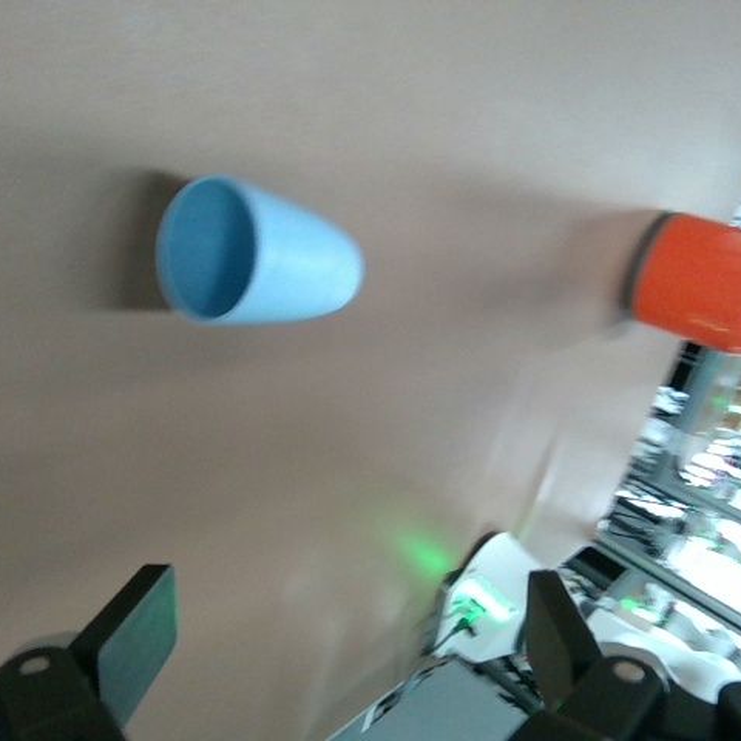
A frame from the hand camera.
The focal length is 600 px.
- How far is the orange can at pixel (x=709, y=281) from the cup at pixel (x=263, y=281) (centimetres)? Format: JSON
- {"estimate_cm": 77.2}
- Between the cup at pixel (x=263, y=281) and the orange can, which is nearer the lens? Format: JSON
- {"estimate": "cup"}
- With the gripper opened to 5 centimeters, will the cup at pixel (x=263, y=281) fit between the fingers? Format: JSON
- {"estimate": false}
